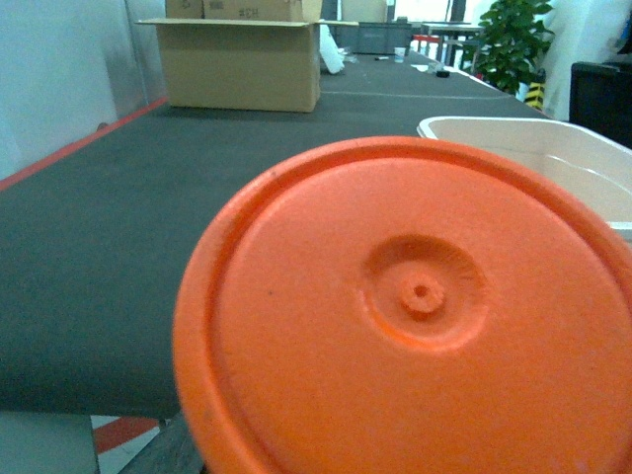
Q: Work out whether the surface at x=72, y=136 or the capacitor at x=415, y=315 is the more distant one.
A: the surface at x=72, y=136
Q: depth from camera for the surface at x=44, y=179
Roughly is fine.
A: 75 centimeters
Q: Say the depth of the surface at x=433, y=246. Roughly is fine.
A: 8 centimeters
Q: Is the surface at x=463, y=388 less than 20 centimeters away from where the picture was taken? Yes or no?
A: yes
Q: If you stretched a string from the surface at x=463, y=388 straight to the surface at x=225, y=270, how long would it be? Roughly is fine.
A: 5 centimeters
